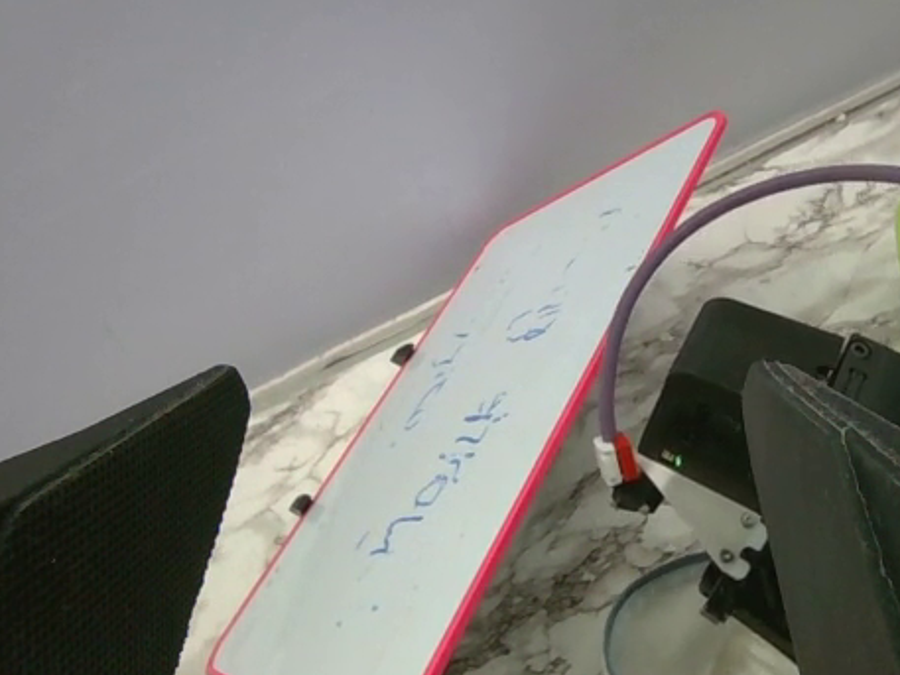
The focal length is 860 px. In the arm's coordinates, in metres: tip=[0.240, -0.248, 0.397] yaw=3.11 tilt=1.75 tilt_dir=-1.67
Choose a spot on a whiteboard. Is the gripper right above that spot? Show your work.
Whiteboard: pixel (339, 638)
Spot straight below the gripper: below the picture
Error right in the picture ≈ -0.187 m
Error up in the picture ≈ 0.115 m
Picture right, in the arm's axes = (cos(yaw), sin(yaw)) = (cos(3.11), sin(3.11)) = (-1.000, 0.032)
Picture up, in the arm's axes = (-sin(yaw), cos(yaw)) = (-0.032, -1.000)
Move = error right * picture right + error up * picture up = -0.187 * (-1.000, 0.032) + 0.115 * (-0.032, -1.000) = (0.183, -0.121) m
New position = tip + move = (0.240, -0.248) + (0.183, -0.121) = (0.423, -0.369) m
Distance to move = sqrt(0.183^2 + (-0.121)^2) = 0.219 m
Lined up (within 0.02 m)? 0.219 >= 0.02, so no
